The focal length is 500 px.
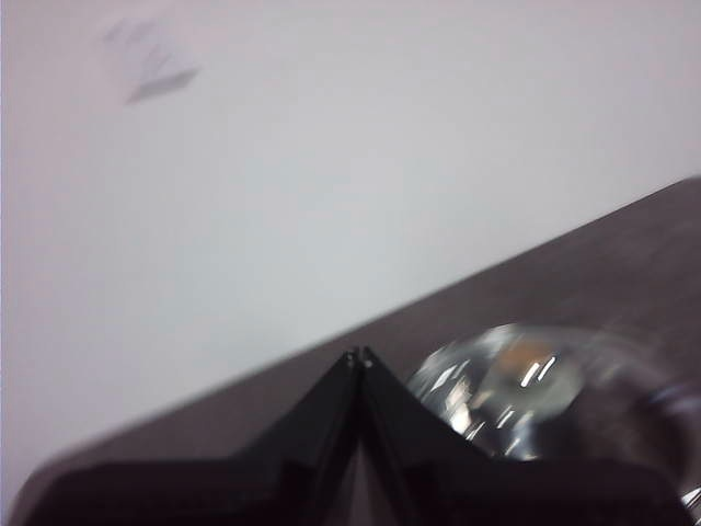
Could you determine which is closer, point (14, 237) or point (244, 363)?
point (14, 237)

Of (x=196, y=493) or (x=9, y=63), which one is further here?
(x=9, y=63)

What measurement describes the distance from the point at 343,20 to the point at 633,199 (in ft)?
2.248

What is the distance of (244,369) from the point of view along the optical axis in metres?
0.840

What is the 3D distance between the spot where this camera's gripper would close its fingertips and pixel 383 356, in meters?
0.644

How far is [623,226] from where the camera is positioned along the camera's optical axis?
0.941m

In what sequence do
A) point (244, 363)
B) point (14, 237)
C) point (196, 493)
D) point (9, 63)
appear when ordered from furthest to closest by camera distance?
point (244, 363) → point (14, 237) → point (9, 63) → point (196, 493)

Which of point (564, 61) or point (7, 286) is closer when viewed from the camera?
point (7, 286)

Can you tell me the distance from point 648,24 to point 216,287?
91.5 cm

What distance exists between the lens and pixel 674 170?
1.037 m

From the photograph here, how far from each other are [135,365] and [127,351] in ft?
0.087

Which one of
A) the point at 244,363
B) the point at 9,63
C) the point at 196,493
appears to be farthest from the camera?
the point at 244,363

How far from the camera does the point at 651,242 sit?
2.815 feet

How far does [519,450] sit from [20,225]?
2.237ft

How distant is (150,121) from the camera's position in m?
0.705

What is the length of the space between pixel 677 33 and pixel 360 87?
2.127 feet

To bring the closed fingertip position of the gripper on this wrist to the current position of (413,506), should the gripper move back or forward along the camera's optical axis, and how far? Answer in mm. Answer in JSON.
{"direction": "back", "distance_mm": 65}

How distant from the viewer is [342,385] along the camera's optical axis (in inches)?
4.22

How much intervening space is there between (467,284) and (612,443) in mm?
474

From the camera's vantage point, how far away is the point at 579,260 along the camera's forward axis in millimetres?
869

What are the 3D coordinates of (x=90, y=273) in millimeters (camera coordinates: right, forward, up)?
(-386, 720, -14)

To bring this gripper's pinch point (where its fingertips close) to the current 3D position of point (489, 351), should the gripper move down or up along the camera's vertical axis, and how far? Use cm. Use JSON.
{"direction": "down", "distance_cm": 5.9}

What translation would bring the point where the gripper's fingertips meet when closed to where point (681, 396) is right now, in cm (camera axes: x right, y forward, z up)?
(25.4, 26.0, -7.7)

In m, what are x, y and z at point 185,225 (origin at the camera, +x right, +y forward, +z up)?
(-0.261, 0.752, 0.058)

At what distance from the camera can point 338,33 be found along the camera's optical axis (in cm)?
76.2

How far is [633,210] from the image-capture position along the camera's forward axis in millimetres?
990

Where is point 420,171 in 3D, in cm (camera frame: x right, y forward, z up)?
(10.6, 85.7, 15.9)
